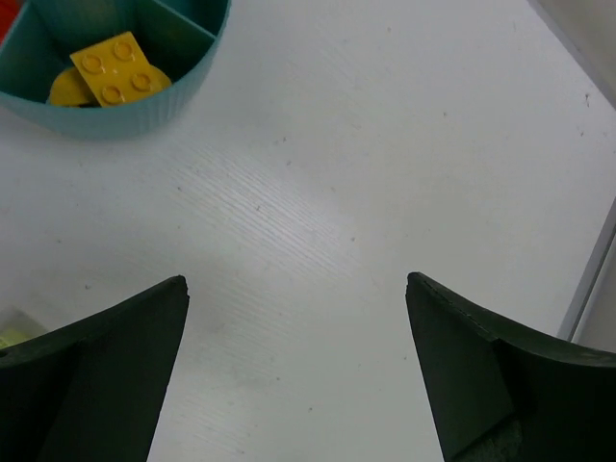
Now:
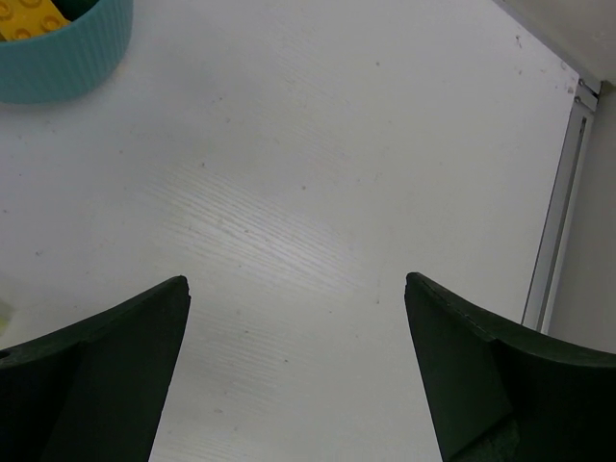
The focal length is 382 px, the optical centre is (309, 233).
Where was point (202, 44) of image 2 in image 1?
[275, 78]
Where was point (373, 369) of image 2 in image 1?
[392, 421]
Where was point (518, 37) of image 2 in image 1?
[588, 95]
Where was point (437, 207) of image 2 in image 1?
[477, 267]
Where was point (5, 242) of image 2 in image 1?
[57, 272]
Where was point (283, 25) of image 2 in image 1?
[358, 63]
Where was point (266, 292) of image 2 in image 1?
[303, 341]
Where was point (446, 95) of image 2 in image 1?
[506, 152]
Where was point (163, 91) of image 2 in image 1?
[229, 126]
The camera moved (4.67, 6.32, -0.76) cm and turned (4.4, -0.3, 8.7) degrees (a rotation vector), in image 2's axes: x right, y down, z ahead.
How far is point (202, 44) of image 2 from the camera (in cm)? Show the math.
Match in image 1: (275, 78)
Lens distortion: small
Without the rotation = (275, 78) rotated by (-4.4, 0.3, -8.7) degrees = (258, 118)
Shift in y = 118 - 44 = 74 px
Pixels from centre = 118 - 233 = -115 px
Depth = (focal length * move down - pixels from centre * move ahead) / shift = (382 * 6.32 - (-115) * (-0.76)) / 74 = (2414.24 - 87.4) / 74 = 2326.84 / 74 = 31.4 cm
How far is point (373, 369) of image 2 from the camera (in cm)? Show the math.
Match in image 1: (392, 421)
Lens distortion: small
Without the rotation = (392, 421) rotated by (-4.4, 0.3, -8.7) degrees = (428, 443)
Shift in y = 443 - 369 = 74 px
Pixels from centre = 443 - 233 = 210 px
Depth = (focal length * move down - pixels from centre * move ahead) / shift = (382 * 6.32 - 210 * (-0.76)) / 74 = (2414.24 - (-159.6)) / 74 = 2573.84 / 74 = 34.8 cm
